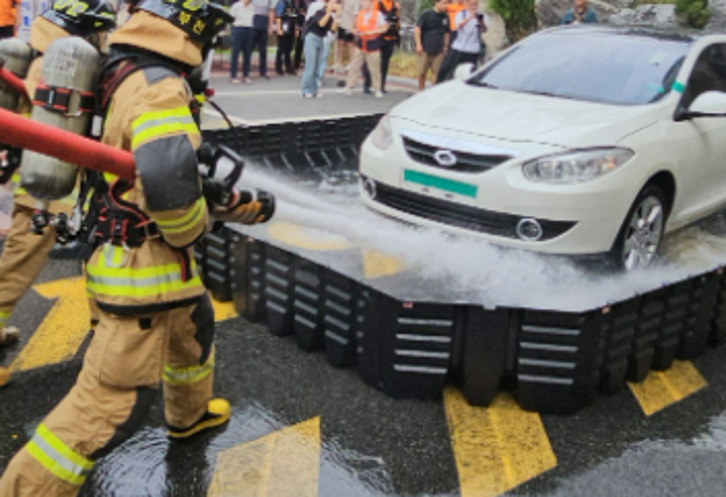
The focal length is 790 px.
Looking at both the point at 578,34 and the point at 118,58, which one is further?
the point at 578,34

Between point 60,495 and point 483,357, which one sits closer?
point 60,495

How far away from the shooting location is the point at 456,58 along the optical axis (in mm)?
12342

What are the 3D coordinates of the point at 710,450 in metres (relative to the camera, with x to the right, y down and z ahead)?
(1.50, 0.88, 3.83)

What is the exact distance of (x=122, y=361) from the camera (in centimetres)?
246

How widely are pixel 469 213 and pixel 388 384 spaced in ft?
4.88

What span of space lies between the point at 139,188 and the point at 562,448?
2.27 meters

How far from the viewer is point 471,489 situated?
3.31 metres

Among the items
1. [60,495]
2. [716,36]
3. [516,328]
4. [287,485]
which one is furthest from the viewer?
[716,36]

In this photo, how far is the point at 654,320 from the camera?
419 centimetres

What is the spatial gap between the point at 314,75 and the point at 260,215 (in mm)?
10917

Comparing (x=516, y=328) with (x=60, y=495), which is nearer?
(x=60, y=495)

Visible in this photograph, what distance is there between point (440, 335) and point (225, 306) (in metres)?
1.55

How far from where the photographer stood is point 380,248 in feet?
17.9

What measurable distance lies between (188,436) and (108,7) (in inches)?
76.9

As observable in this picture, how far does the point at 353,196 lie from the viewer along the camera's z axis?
22.3 ft

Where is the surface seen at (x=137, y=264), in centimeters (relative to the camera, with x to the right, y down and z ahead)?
(-74, 5, 253)

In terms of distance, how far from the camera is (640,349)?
422cm

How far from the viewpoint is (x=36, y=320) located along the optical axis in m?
4.38

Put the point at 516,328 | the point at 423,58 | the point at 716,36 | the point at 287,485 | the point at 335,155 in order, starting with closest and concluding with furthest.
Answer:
the point at 287,485 → the point at 516,328 → the point at 716,36 → the point at 335,155 → the point at 423,58

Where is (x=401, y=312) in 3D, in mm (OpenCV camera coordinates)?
(157, 285, 3695)

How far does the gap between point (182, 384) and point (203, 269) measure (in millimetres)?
1680

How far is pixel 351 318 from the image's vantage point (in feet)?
13.1
